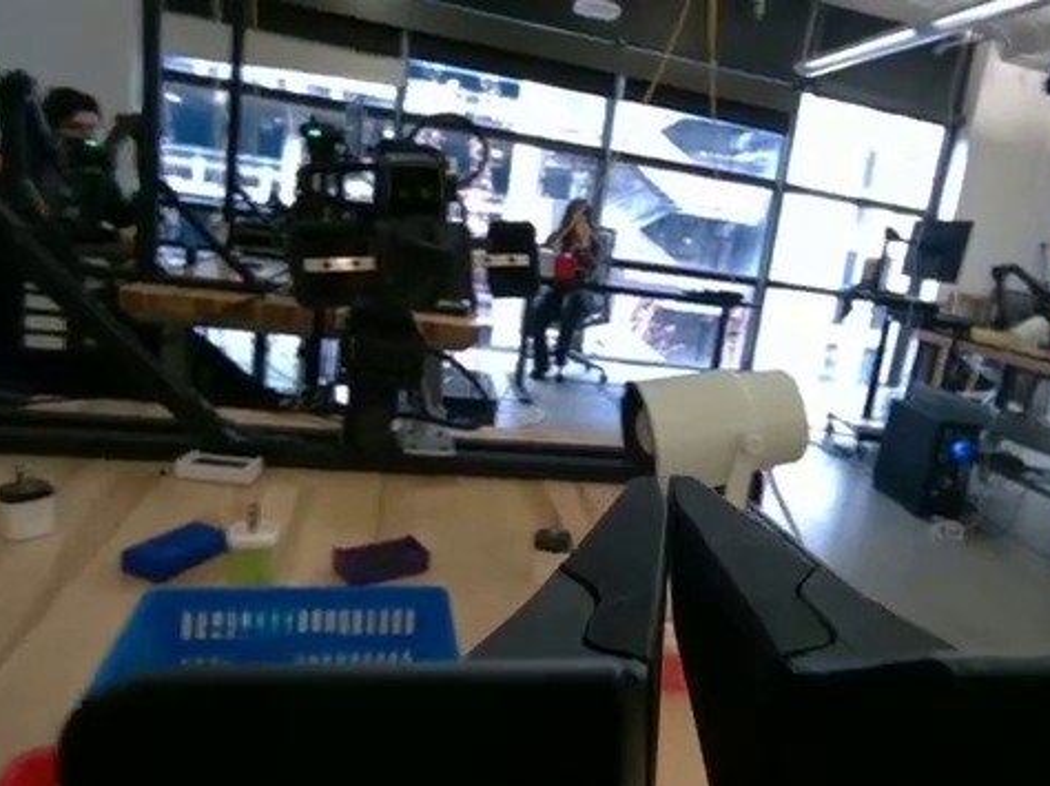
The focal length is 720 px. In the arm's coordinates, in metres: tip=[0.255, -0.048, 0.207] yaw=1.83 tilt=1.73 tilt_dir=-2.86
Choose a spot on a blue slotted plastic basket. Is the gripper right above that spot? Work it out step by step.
Blue slotted plastic basket: pixel (198, 627)
Going straight down, the gripper lands: below the image
Gap right in the image ≈ -0.206 m
Gap up in the image ≈ 0.237 m
Image right, in the arm's axes = (cos(yaw), sin(yaw)) = (cos(1.83), sin(1.83)) = (-0.256, 0.967)
Image up, in the arm's axes = (-sin(yaw), cos(yaw)) = (-0.967, -0.256)
Move = gap right · image right + gap up · image up = -0.206 · (-0.256, 0.967) + 0.237 · (-0.967, -0.256) = (-0.176, -0.260) m
Goal = tip + move = (0.255, -0.048) + (-0.176, -0.260) = (0.079, -0.308) m
Distance to move = √((-0.176)² + (-0.260)²) = 0.314 m
Lined up (within 0.02 m)? 0.314 ≥ 0.02, so no
